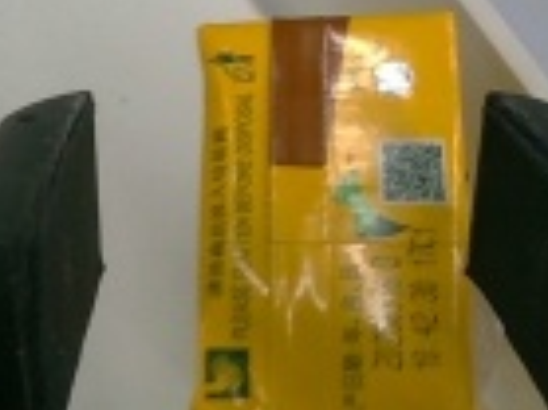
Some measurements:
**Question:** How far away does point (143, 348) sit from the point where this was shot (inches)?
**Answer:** 8.9

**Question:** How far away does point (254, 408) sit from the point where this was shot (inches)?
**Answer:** 4.7

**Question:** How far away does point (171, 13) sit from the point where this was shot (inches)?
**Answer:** 9.7

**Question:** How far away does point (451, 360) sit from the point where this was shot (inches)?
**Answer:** 4.5

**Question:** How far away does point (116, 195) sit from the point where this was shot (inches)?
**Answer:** 9.3

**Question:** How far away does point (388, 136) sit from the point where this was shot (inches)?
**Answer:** 4.9

